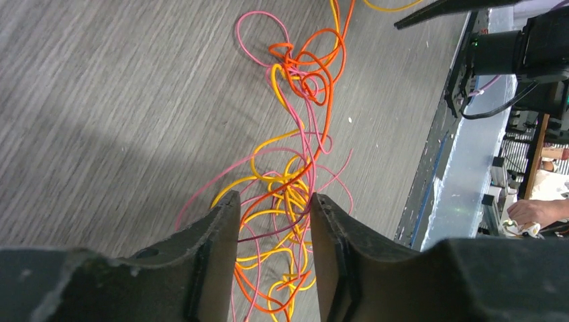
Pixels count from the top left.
nearer item, the point at (244,76) vs the point at (330,225): point at (330,225)
the point at (321,131) depth from viewpoint (metres): 0.229
the point at (196,231) range from camera (metres): 0.092
line length the point at (196,231) to the point at (404,90) (metres): 0.304
the point at (244,129) or the point at (107,198) in front: point at (107,198)
